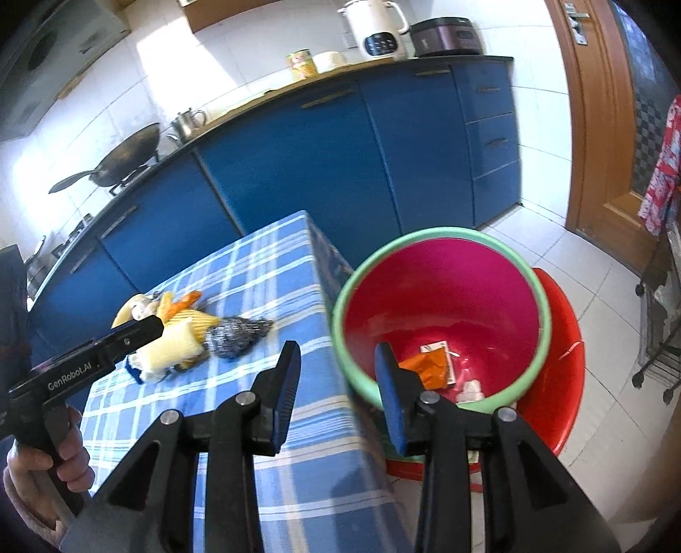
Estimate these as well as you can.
### Estimate how far the spot at (255, 65) lies from the spot at (486, 307) in the physical scene.
1.204 m.

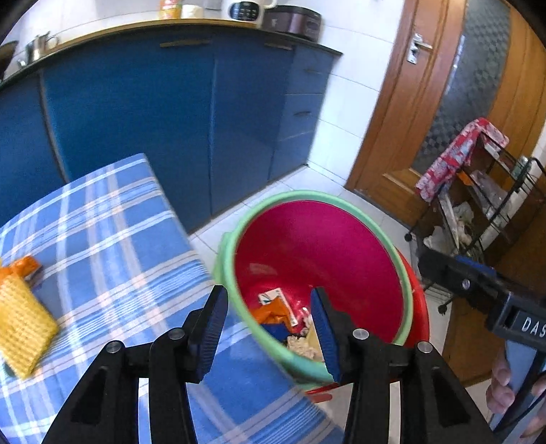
### Estimate how far the spot at (282, 168) lies from the spot at (199, 196) in the physical scene.
0.557 m.

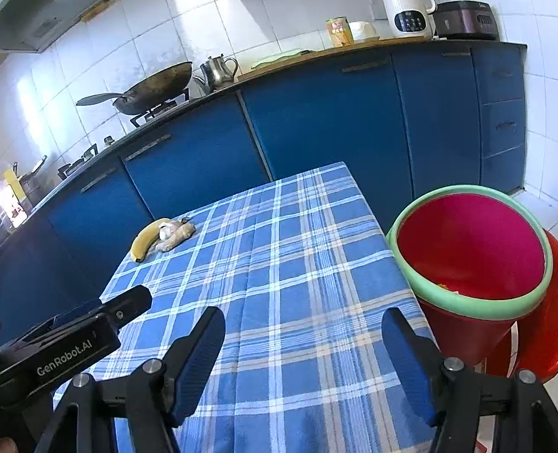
### Estimate how far the spot at (389, 91) lies from the spot at (218, 238) in the physical scene.
0.658 m.

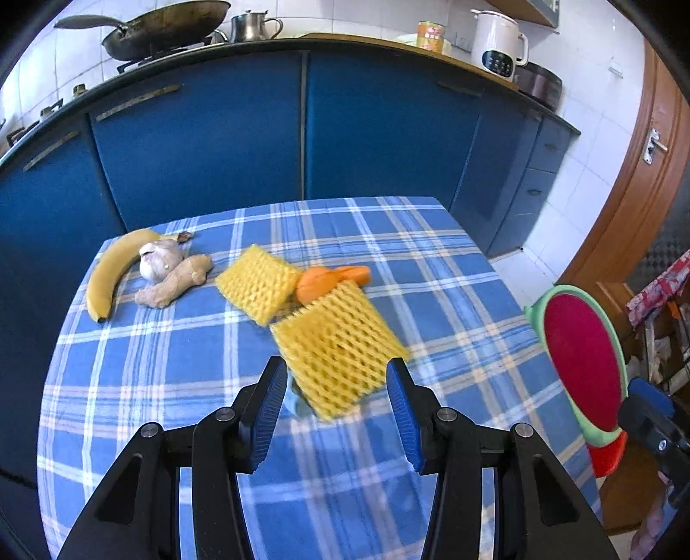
### Estimate how far the spot at (373, 207) lies from the spot at (187, 455) in the physical scene.
0.357 m.

